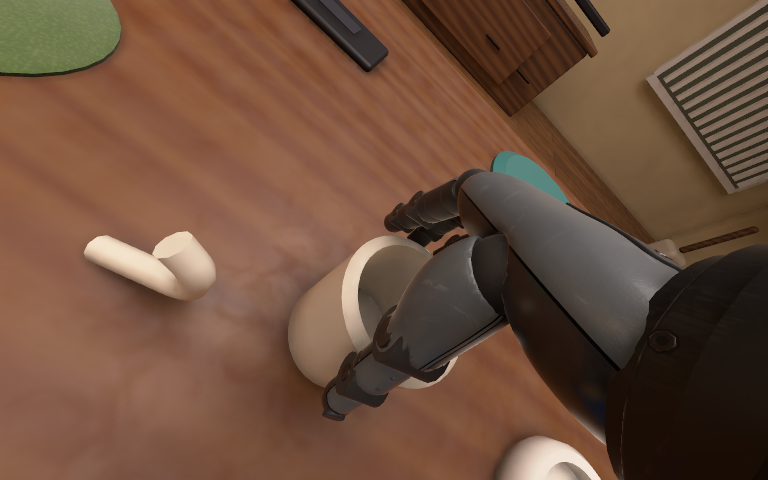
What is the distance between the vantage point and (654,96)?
2313 mm

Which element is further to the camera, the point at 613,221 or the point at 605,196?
the point at 605,196

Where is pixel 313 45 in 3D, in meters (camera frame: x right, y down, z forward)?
(-0.094, -0.260, 0.388)

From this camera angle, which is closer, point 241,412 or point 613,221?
point 241,412

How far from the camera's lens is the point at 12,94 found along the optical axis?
0.186m

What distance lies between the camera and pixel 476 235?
10.2cm

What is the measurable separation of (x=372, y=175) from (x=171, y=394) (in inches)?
10.62

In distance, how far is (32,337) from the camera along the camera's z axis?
0.150 meters

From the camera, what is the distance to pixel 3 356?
14.2cm

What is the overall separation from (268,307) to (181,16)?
0.300 m

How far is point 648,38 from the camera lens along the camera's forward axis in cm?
209.8

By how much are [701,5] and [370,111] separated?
293.1 centimetres

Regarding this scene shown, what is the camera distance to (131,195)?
0.657 feet

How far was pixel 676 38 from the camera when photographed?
2.052 metres

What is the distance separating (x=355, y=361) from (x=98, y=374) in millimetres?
149

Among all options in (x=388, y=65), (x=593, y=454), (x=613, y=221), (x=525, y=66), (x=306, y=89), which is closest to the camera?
(x=306, y=89)

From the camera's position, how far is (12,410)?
0.451ft

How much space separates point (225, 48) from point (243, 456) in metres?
0.362

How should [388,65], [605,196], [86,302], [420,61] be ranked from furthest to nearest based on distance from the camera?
[605,196]
[420,61]
[388,65]
[86,302]

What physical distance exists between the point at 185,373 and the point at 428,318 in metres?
0.171

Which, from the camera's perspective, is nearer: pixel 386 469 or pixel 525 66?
pixel 386 469

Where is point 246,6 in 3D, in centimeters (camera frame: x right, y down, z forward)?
(-16.3, -27.7, 34.5)

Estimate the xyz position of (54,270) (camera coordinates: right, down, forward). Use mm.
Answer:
(-187, 17, 164)
